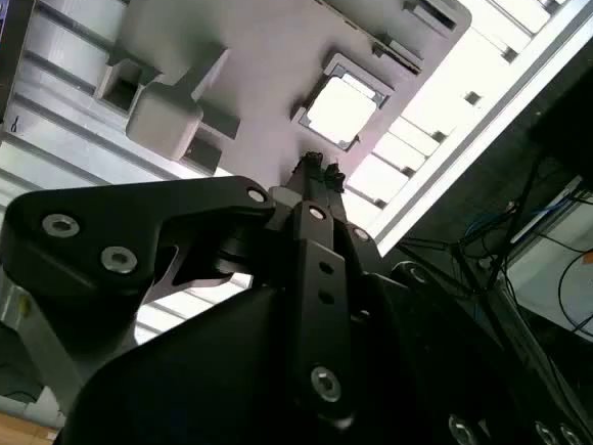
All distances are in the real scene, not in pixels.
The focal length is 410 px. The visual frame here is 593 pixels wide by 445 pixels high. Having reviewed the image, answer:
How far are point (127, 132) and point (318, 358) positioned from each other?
16.2 centimetres

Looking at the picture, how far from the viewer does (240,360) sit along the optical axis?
0.229 ft

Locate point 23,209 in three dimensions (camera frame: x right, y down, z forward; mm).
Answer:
(-51, -2, 73)

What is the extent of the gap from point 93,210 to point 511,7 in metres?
0.330

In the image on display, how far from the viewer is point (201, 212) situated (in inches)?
3.90

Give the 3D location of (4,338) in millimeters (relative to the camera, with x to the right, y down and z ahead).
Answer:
(-58, 23, 78)

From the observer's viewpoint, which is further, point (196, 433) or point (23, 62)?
point (23, 62)

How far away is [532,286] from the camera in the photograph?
1398 millimetres

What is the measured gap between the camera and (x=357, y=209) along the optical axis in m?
0.390

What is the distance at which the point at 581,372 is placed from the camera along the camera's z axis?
1.712 m

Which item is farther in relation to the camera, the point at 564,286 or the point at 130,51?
the point at 564,286

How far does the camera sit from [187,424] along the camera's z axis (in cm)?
5.6

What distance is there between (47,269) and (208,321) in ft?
0.096

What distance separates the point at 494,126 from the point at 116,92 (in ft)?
1.001

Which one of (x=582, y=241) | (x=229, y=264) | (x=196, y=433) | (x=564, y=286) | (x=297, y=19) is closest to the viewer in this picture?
(x=196, y=433)

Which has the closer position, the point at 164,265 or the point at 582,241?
the point at 164,265

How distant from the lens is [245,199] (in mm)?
113

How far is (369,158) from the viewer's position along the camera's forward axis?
1.181 feet

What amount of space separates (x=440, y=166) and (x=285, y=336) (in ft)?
1.065

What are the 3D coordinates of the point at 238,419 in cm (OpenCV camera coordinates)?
(-0.9, 2.9, 6.1)

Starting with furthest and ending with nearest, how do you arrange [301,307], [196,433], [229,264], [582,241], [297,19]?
[582,241] → [297,19] → [229,264] → [301,307] → [196,433]

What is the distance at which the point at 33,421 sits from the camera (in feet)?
2.801

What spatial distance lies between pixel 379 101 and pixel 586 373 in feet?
6.343
